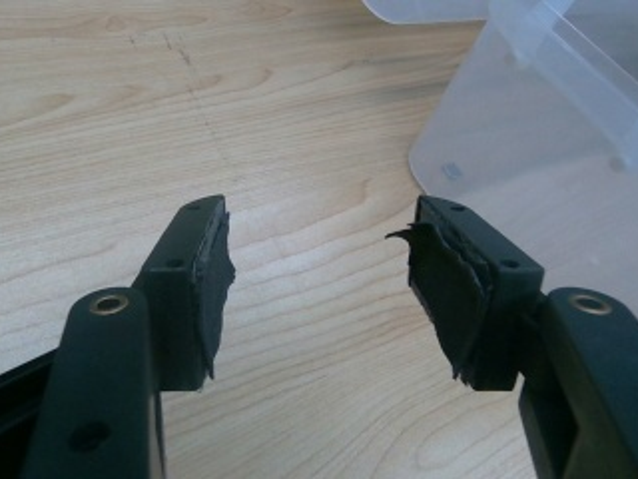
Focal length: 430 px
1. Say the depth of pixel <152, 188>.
20.0 cm
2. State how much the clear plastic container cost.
The photo can't show what the clear plastic container cost, so I can't tell.
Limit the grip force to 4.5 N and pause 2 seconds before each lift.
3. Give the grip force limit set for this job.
4.5 N
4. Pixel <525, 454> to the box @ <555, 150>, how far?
12.4 cm
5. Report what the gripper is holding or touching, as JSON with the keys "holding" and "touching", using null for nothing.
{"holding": null, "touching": null}
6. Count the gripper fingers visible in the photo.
There are two gripper fingers visible.
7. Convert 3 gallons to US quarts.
3 US gallons is 12 US quarts.
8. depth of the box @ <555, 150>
17.9 cm
